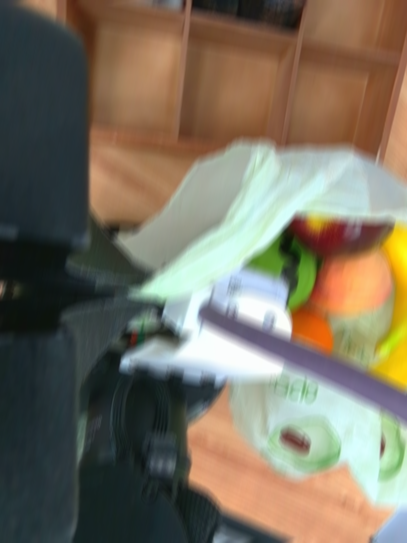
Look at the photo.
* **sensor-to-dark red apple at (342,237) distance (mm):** 252
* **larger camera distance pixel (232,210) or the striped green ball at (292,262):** striped green ball at (292,262)
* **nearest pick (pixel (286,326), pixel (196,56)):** pixel (286,326)
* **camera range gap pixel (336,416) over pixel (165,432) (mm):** 60
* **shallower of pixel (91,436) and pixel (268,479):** pixel (91,436)
